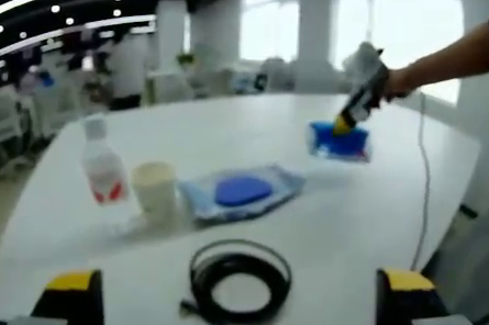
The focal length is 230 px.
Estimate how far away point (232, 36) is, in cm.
439.5
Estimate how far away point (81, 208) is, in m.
0.36
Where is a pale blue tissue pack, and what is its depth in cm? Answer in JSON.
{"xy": [287, 186], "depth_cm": 43.3}
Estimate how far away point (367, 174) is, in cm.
50.5
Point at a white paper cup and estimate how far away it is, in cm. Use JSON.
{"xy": [153, 181], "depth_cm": 30.7}
